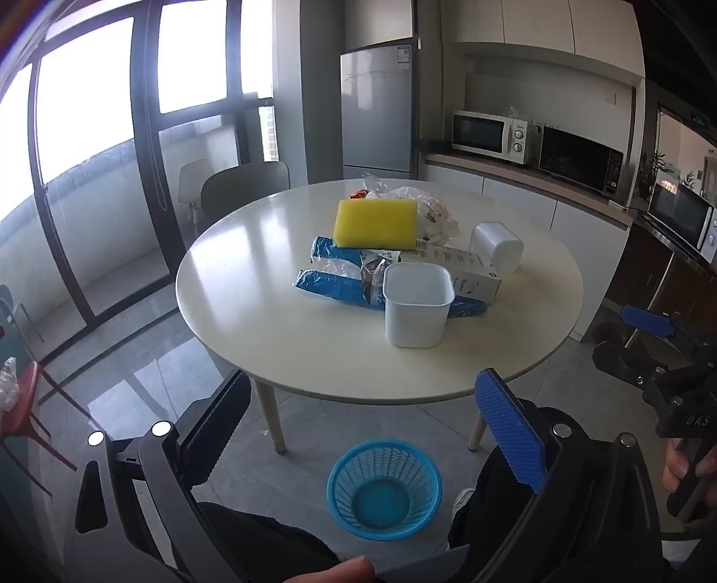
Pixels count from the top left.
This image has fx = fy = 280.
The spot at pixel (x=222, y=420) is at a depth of 8.3 cm.
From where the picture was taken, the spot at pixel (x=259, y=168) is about 119.0 cm away.
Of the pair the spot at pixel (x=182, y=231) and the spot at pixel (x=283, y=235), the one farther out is the spot at pixel (x=182, y=231).
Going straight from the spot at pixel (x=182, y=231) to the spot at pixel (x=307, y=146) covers 108.1 cm.
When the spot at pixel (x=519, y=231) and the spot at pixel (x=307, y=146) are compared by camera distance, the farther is the spot at pixel (x=307, y=146).
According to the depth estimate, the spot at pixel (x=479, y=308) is 29.3 cm from the camera.
